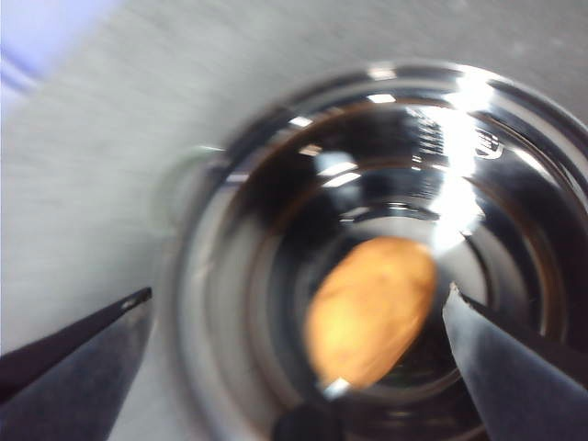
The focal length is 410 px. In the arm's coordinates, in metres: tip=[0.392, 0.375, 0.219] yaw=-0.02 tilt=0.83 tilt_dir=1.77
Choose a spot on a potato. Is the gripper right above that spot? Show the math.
Potato: at (371, 310)
Spot straight below the gripper: (341, 344)
Offset right in the image ≈ 0.018 m
Offset up in the image ≈ 0.016 m
Image right, in the arm's axes = (cos(yaw), sin(yaw)) = (cos(-0.02), sin(-0.02)) = (1.000, -0.020)
Image up, in the arm's axes = (-sin(yaw), cos(yaw)) = (0.020, 1.000)
Move = offset right * image right + offset up * image up = 0.018 * (1.000, -0.020) + 0.016 * (0.020, 1.000) = (0.018, 0.016) m
Goal = tip + move = (0.392, 0.375) + (0.018, 0.016) = (0.410, 0.391) m
Distance to move = sqrt(0.018^2 + 0.016^2) = 0.024 m
Lined up (within 0.02 m)? 0.024 >= 0.02, so no
